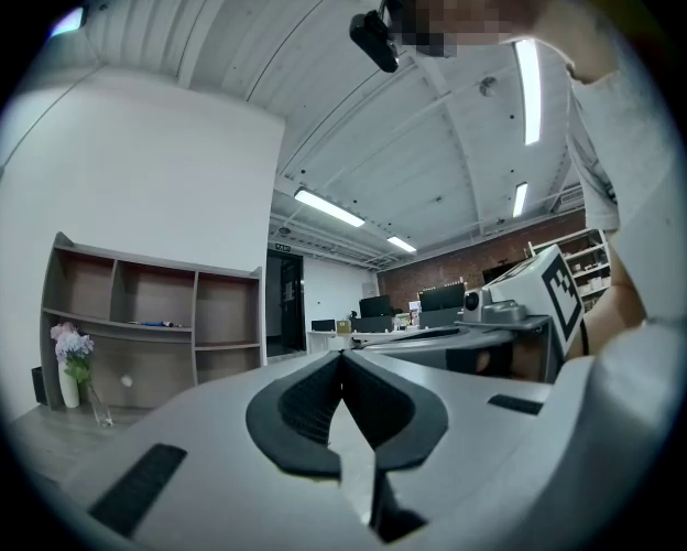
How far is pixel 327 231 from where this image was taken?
3.459 meters

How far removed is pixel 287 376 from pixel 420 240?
494.3 cm

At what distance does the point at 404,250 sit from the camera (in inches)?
188.78

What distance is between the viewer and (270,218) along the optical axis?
2.668m

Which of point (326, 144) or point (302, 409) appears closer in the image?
point (302, 409)

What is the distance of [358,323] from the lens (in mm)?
2876

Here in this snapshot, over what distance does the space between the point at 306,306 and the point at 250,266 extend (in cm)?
325.5

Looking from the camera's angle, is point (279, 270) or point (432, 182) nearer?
point (432, 182)

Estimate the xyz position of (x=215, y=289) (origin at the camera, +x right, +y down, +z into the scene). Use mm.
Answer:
(-562, 60, 619)

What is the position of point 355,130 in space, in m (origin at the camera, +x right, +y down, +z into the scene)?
(0.128, -1.572, 1.460)

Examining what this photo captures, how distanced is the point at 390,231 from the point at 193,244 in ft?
12.628

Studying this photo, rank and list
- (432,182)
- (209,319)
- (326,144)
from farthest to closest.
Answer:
1. (432,182)
2. (326,144)
3. (209,319)

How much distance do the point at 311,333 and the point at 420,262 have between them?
148.07 inches

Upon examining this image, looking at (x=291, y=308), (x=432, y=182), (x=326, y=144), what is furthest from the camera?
(x=291, y=308)

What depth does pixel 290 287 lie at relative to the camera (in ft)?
13.443

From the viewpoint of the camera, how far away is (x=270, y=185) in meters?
0.970

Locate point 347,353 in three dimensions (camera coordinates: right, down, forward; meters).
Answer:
(0.003, 0.050, 0.101)

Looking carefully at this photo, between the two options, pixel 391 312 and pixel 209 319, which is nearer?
pixel 209 319

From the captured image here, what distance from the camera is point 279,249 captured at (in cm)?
329.4

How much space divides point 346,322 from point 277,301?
194.8cm

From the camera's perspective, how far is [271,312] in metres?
3.754

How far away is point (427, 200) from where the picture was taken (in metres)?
2.724

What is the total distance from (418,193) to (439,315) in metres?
2.034
